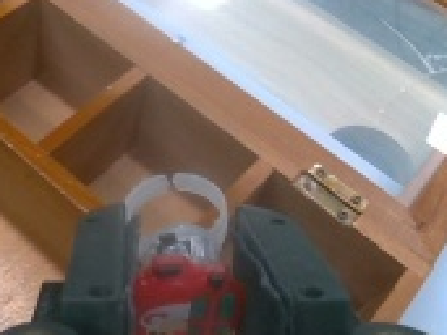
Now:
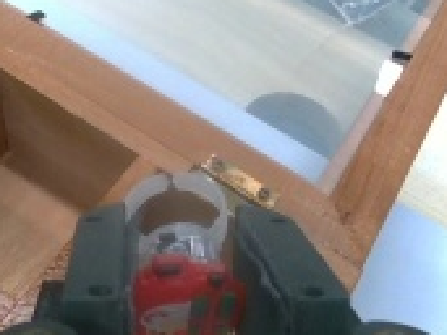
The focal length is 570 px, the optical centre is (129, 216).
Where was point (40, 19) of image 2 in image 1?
[181, 42]
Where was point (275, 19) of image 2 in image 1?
[367, 63]
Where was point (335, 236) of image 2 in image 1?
[412, 240]
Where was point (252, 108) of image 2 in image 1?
[336, 136]
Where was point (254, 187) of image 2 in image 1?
[349, 193]
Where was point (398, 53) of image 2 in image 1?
out of view
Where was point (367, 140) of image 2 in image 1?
[442, 169]
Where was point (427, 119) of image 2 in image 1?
out of view
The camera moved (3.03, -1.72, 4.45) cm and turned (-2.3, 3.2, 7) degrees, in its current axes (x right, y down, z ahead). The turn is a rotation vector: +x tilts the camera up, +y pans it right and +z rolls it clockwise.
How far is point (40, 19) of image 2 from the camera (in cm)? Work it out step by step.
Same point in image 1: (181, 42)
Lens distortion: small
With the camera's turn undone = (181, 42) rotated by (2.3, -3.2, -7) degrees = (126, 14)
Shift in x = 126 − 40 = 86 px
Pixels from centre = 126 − 129 = -3 px
Depth = (focal length × move right − pixels from centre × move ahead) / shift = (570 × 3.03 − (-3) × 4.45) / 86 = (1727.1 − (-13.35)) / 86 = 1740.45 / 86 = 20.2 cm
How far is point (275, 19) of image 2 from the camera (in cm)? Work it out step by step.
Same point in image 1: (367, 63)
Lens distortion: small
With the camera's turn undone = (367, 63) rotated by (2.3, -3.2, -7) degrees = (312, 16)
Shift in x = 312 − 275 = 37 px
Pixels from centre = 312 − 129 = 183 px
Depth = (focal length × move right − pixels from centre × move ahead) / shift = (570 × 3.03 − 183 × 4.45) / 37 = (1727.1 − 814.35) / 37 = 912.75 / 37 = 24.7 cm
